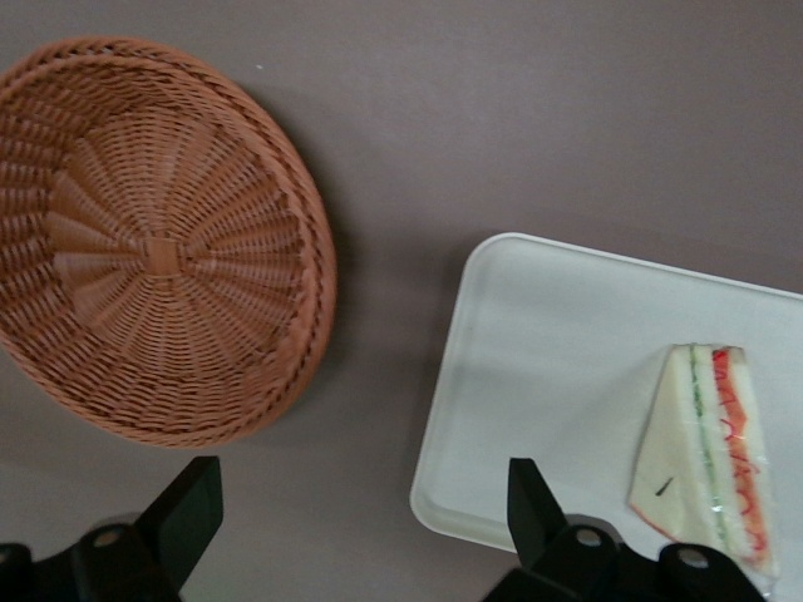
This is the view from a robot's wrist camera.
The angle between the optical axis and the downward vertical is 18 degrees.
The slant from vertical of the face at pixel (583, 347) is 90 degrees.
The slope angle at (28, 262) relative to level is 58 degrees.
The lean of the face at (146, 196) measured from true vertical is 88 degrees.
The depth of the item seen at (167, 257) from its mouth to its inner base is 4.6 centimeters.
